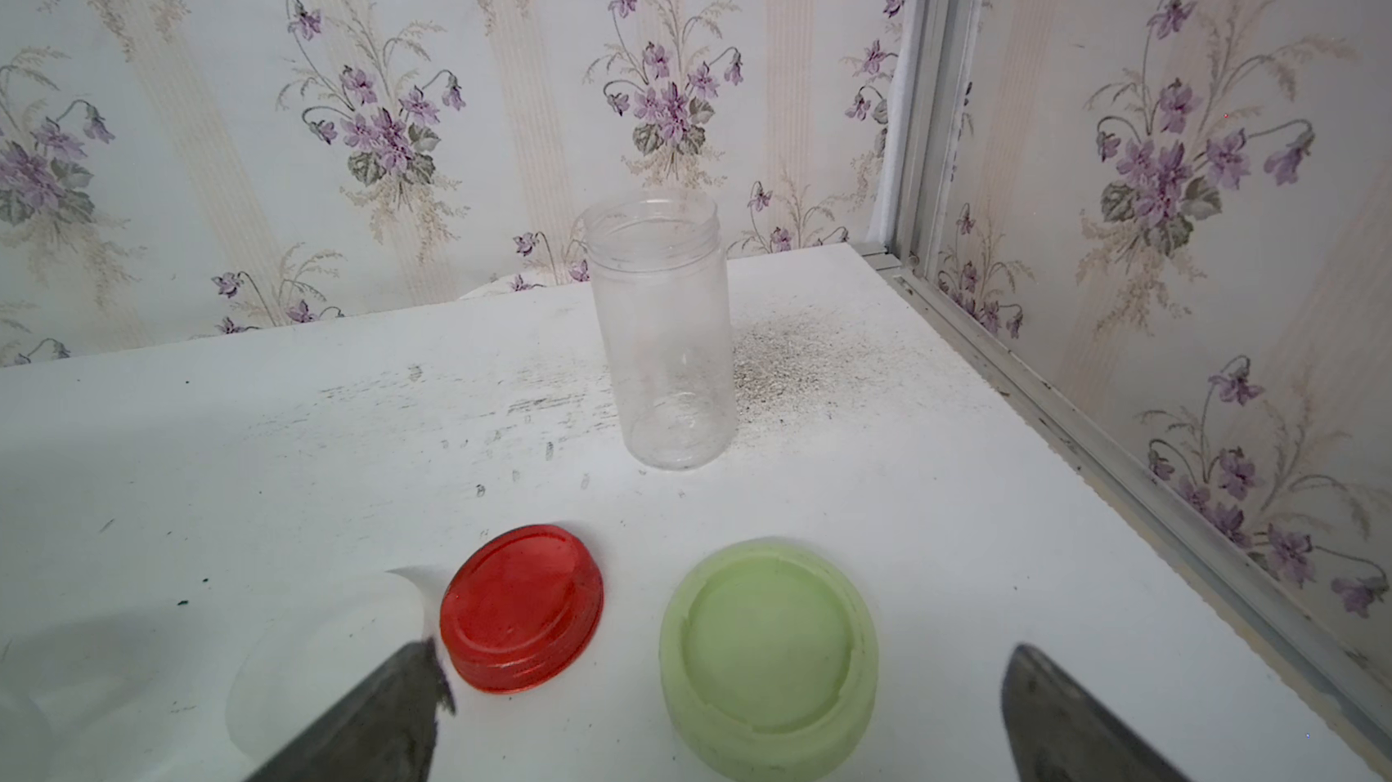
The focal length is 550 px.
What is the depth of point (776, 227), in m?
0.539
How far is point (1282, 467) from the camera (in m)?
0.275
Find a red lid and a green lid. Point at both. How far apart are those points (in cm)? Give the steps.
Red lid: at (526, 596), depth ≈ 22.0 cm
Green lid: at (766, 633), depth ≈ 21.1 cm
Difference across the image ≈ 9.6 cm
Depth difference = 22.0 - 21.1 = 0.9 cm
Total distance = sqrt(difference across the image^2 + depth difference^2) = sqrt(9.6^2 + 0.9^2) = 9.6 cm
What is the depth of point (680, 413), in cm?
27.4
